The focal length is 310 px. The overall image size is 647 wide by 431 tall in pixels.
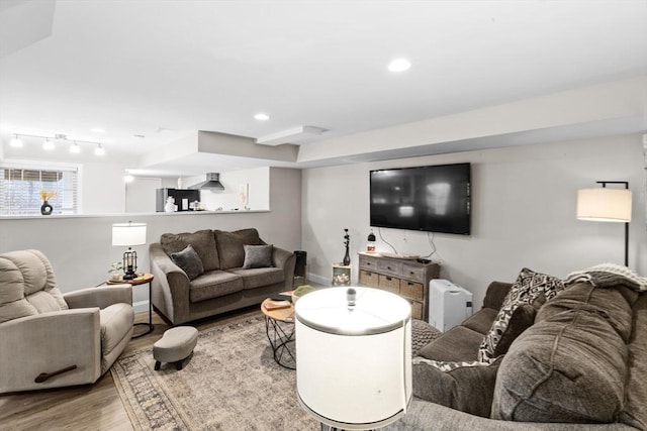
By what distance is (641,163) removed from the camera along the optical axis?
2.70 metres

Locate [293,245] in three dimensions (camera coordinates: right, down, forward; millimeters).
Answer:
(-568, 577, 5930)

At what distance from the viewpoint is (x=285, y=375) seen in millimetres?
2588

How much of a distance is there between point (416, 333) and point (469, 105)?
2104 millimetres

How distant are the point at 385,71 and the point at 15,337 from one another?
3.23 metres

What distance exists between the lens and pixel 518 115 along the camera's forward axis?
9.07 ft

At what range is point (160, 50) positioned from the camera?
1.92m

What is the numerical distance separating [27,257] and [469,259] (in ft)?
14.3

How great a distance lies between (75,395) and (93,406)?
252mm

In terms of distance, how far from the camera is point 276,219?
223 inches

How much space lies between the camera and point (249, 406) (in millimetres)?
2195

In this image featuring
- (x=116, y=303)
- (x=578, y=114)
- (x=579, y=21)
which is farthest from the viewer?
(x=116, y=303)

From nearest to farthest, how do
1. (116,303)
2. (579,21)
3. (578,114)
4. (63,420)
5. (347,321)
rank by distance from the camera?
(347,321) < (579,21) < (63,420) < (578,114) < (116,303)

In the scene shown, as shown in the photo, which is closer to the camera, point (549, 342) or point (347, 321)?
point (347, 321)

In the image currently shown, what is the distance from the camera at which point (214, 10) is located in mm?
1515

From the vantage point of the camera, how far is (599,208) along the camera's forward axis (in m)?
2.52

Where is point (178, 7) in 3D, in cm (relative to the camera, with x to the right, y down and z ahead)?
(-69, -100, 149)

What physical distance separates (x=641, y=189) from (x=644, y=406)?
2688mm

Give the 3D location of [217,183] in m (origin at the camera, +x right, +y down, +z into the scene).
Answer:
(-2.32, -0.71, 6.83)

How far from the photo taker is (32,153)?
536 centimetres

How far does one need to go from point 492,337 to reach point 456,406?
1.76ft

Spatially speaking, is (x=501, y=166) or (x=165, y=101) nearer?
(x=165, y=101)

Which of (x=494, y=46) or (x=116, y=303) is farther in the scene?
(x=116, y=303)
